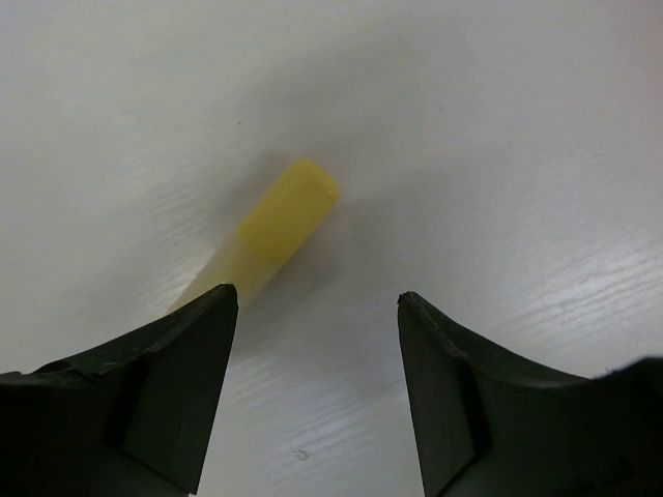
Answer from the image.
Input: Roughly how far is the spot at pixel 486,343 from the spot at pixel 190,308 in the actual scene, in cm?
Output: roughly 8.1cm
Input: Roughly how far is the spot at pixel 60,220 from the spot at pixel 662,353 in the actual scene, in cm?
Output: roughly 28.3cm
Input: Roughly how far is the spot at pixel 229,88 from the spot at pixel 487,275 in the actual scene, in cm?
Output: roughly 13.8cm
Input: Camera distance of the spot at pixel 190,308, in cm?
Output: roughly 11.9cm
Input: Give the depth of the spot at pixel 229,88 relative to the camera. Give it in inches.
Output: roughly 6.5in
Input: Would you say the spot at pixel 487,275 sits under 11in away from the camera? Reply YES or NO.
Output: YES
